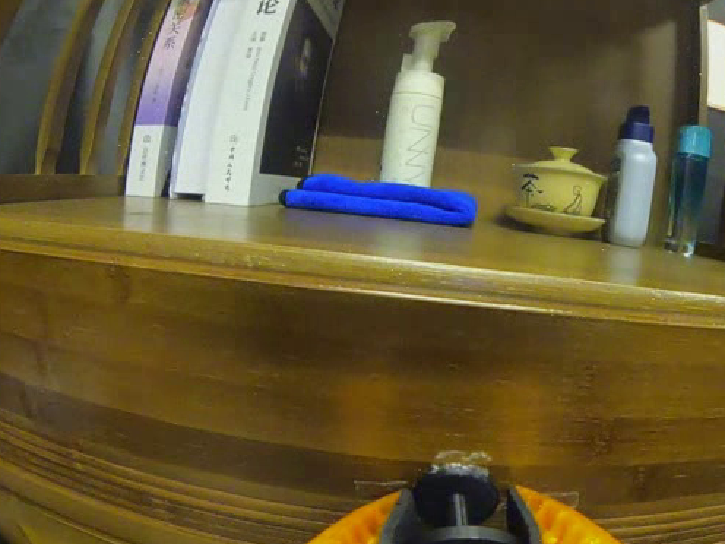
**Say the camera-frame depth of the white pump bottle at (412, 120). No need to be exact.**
37 cm

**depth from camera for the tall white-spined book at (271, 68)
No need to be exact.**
31 cm

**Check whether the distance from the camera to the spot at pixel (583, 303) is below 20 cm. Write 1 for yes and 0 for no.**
1

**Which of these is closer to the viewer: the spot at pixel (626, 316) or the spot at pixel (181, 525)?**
the spot at pixel (626, 316)

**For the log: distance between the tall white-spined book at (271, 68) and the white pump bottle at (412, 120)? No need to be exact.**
13 cm

